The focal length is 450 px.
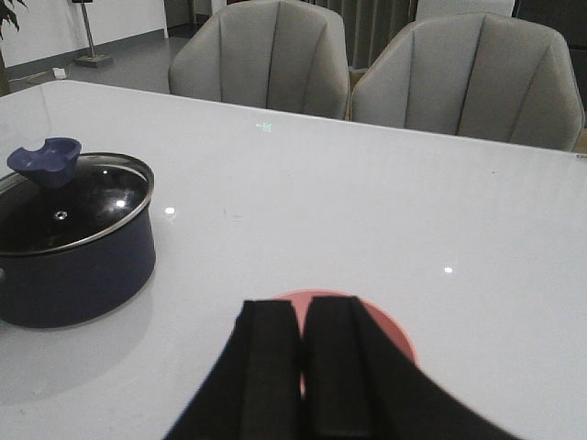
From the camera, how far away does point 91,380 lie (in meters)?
0.366

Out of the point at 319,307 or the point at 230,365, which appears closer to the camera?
the point at 230,365

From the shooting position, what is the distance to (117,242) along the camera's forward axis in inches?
15.48

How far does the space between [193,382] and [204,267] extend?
147 mm

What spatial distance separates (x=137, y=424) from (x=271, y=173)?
42.3 centimetres

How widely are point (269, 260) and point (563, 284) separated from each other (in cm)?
31.3

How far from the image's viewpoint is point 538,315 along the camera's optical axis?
17.32 inches

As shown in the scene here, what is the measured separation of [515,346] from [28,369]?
417 millimetres

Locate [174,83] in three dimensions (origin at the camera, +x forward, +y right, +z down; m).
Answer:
(1.183, -0.304, -0.328)

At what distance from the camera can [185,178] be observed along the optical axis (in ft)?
2.204

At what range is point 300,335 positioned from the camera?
0.100 m

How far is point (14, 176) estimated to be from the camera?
476mm

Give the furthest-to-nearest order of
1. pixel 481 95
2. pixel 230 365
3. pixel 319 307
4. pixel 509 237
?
pixel 481 95
pixel 509 237
pixel 319 307
pixel 230 365

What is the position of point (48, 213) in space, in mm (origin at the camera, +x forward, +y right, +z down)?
(394, -210, 3)

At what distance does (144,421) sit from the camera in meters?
0.338

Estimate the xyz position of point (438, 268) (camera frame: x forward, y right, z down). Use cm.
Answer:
(50.0, 16.3, 6.5)

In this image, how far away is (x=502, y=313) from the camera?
441 millimetres

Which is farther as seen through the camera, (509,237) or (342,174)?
(342,174)

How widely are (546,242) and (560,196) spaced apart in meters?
0.136

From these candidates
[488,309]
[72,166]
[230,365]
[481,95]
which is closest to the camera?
[230,365]

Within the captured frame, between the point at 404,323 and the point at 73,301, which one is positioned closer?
the point at 73,301

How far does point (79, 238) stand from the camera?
37.4 cm

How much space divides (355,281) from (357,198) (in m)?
0.179
